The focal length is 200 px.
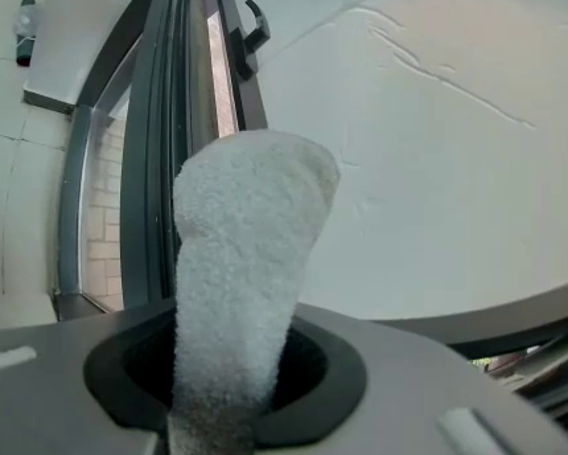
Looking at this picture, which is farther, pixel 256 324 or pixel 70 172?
pixel 70 172

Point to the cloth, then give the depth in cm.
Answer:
(254, 224), 7.0 cm

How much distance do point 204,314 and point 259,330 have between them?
22mm

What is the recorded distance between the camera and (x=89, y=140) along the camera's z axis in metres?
0.561

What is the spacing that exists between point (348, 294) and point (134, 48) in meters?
0.924

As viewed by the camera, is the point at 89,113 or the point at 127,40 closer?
the point at 127,40

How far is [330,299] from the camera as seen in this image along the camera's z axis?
0.718ft

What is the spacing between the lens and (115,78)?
483 millimetres

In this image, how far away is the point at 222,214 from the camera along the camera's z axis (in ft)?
0.222

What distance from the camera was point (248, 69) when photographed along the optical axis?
224 millimetres

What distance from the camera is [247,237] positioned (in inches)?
2.77

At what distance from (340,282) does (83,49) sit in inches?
39.22

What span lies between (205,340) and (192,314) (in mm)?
12

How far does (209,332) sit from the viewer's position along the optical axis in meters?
0.069

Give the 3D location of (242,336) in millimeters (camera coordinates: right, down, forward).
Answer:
(-14, 42, 72)

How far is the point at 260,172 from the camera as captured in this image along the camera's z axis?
0.069 m

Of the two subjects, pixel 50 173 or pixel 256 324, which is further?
pixel 50 173

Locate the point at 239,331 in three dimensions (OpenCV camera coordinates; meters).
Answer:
(-0.015, 0.040, 0.071)
